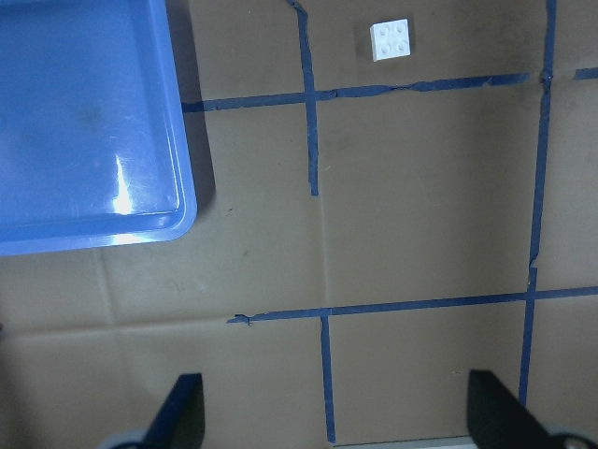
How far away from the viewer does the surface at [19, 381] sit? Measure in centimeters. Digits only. 52.5
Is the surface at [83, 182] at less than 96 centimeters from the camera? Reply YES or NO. YES.
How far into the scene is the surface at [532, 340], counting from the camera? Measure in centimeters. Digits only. 51.8
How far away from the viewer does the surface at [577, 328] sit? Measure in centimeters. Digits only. 51.4
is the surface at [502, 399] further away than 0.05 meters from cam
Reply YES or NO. YES.
